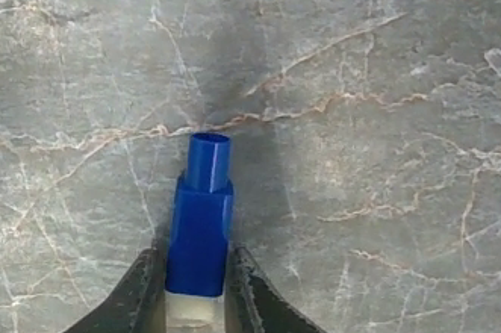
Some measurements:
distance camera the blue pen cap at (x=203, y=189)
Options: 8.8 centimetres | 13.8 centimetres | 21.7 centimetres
13.8 centimetres
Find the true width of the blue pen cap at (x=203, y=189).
1.2 centimetres
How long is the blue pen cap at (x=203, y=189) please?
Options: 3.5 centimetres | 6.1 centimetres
3.5 centimetres
